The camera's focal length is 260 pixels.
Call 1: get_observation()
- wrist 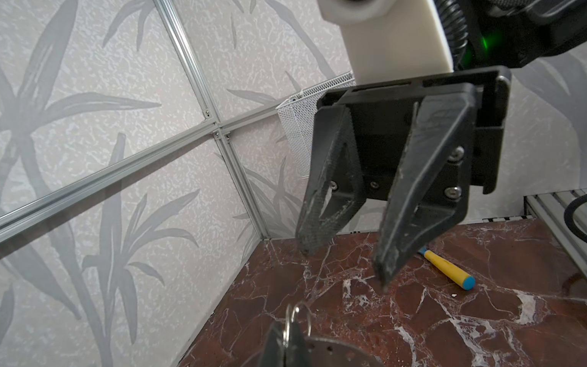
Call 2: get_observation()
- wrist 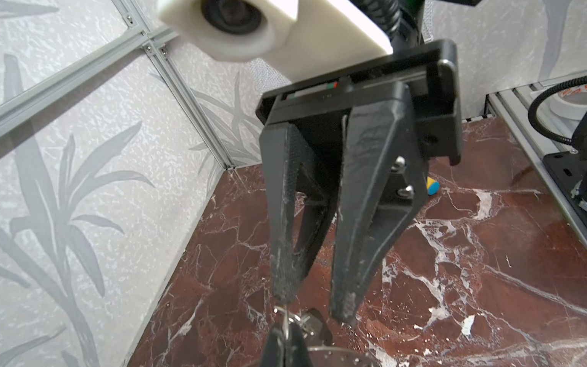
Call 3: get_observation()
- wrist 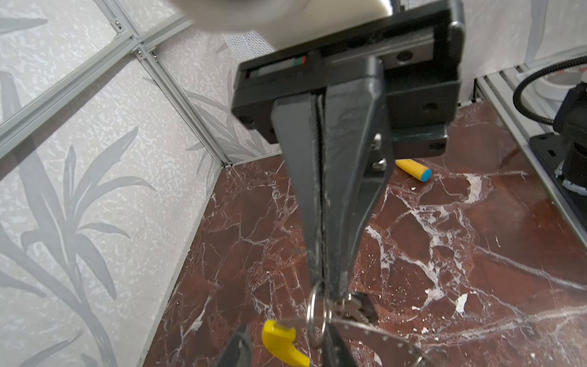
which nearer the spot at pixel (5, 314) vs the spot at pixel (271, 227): the spot at pixel (5, 314)
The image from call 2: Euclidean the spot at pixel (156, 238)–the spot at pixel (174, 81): 39 cm
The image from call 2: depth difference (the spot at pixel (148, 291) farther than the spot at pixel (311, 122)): 43 cm
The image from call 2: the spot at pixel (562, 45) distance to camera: 52 cm
